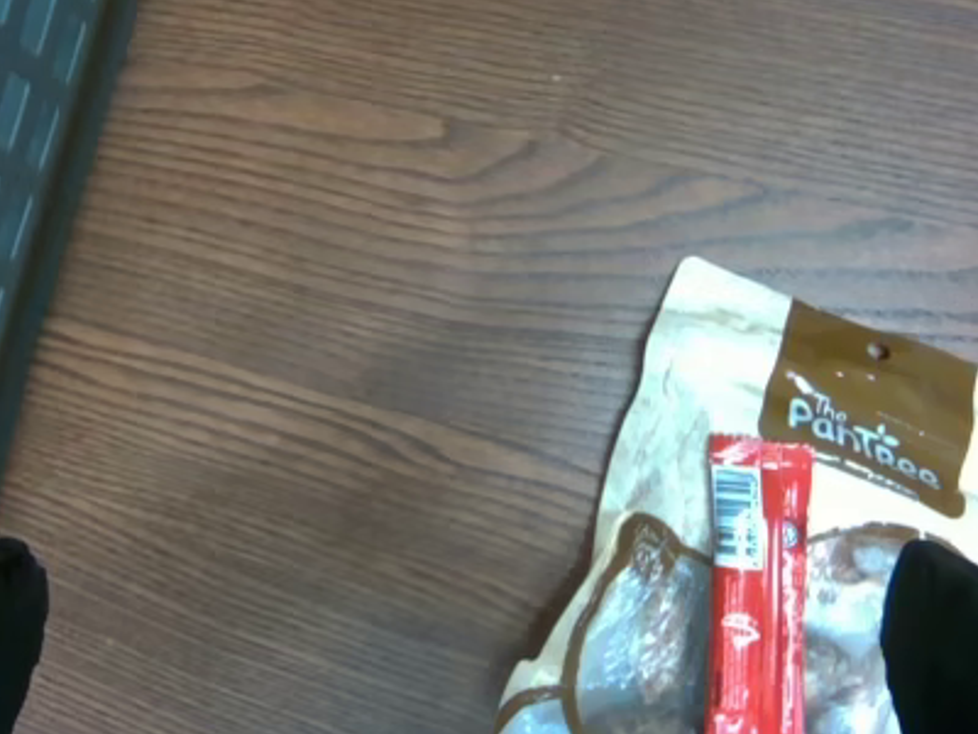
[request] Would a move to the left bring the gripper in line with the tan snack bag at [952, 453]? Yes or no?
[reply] no
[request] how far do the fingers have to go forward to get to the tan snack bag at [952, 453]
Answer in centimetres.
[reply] 15.1
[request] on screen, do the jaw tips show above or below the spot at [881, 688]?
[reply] above
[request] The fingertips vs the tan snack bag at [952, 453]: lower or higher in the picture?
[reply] lower
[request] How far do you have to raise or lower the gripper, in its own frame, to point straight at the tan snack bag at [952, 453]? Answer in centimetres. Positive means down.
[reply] 9.3
